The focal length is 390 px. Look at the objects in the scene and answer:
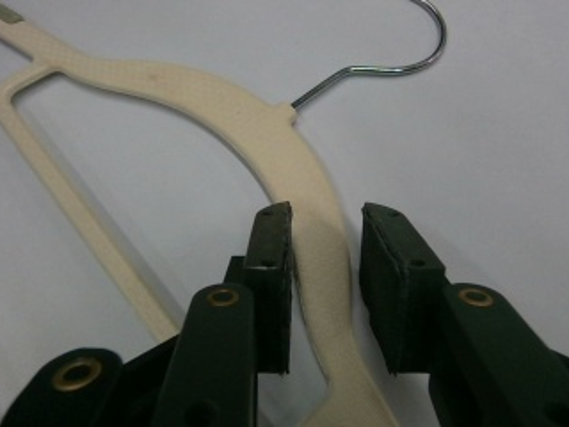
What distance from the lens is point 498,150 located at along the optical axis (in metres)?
0.124

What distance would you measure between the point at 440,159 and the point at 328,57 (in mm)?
57

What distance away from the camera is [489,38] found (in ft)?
0.477

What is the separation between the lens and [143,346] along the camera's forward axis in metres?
0.096

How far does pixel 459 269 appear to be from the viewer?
0.108 m

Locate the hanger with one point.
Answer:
(212, 98)

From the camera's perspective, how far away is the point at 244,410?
4.6cm

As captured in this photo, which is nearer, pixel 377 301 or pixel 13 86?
pixel 377 301

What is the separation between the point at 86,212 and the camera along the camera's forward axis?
11.7cm

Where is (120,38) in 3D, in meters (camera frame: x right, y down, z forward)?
(-0.064, -0.068, 0.151)

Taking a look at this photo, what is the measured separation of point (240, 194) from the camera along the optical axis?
0.115m

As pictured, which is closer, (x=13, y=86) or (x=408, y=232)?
(x=408, y=232)

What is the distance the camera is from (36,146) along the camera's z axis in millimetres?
127

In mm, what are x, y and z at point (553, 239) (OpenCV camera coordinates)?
(79, 8, 110)

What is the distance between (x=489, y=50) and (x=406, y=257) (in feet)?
0.373

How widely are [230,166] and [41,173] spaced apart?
59mm

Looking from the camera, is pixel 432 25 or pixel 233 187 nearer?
pixel 233 187

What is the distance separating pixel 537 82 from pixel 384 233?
10.3 cm
